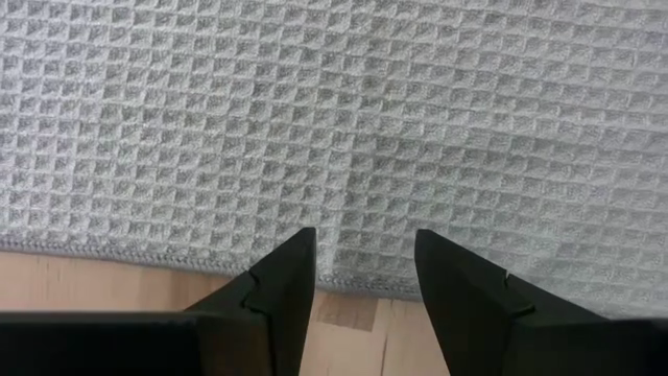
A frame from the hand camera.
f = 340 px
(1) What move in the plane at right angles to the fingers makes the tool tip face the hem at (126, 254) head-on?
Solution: Left 0.092 m, then down 0.013 m.
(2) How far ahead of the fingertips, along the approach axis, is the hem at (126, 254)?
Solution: 0.018 m.
